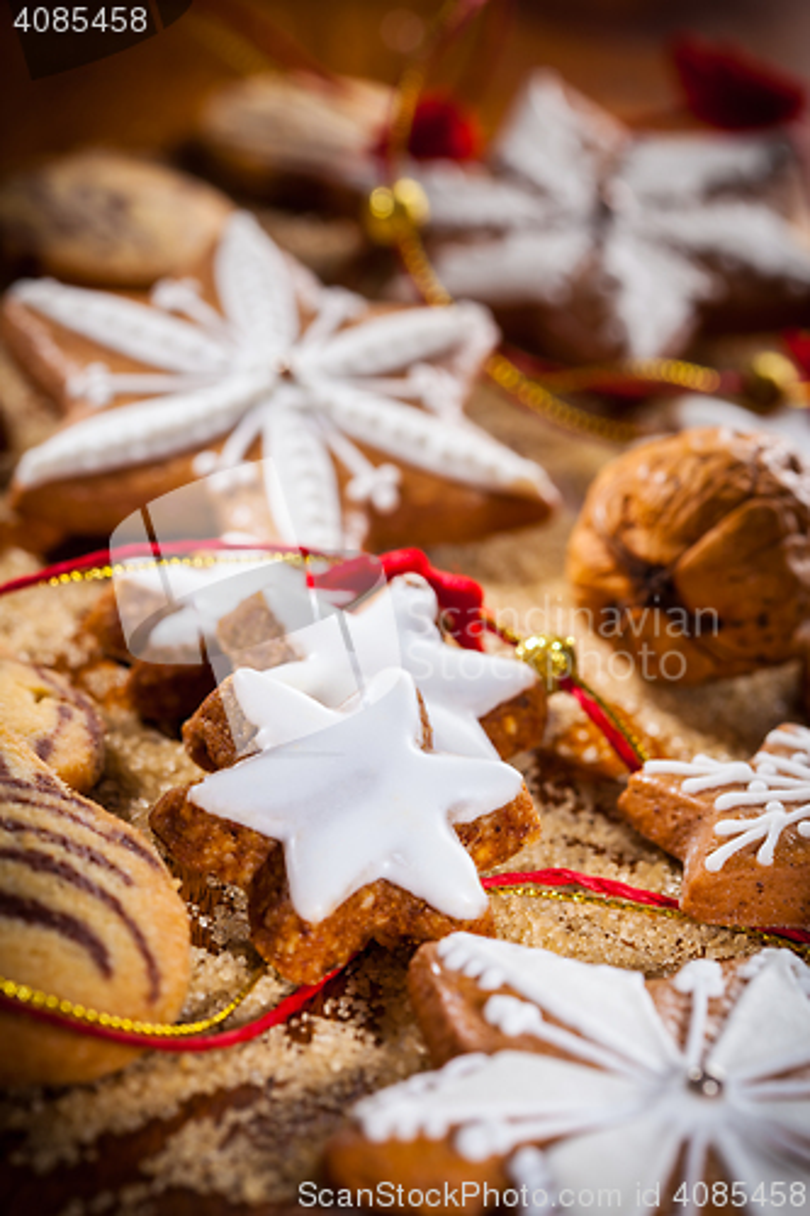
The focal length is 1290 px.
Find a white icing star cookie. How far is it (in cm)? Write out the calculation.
Location: (351, 825)
Opposite edges: (156, 811), (531, 835)
Span in the image = √((531 - 156)² + (835 - 811)²) = 376 px
Real span ≈ 4.6 cm
Distance = focal length · real span / span in the image = 1290 · 4.6 / 376 = 15.8 cm
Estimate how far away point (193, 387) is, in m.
0.224
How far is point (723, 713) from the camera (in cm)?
21.1
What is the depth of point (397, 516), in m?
0.221
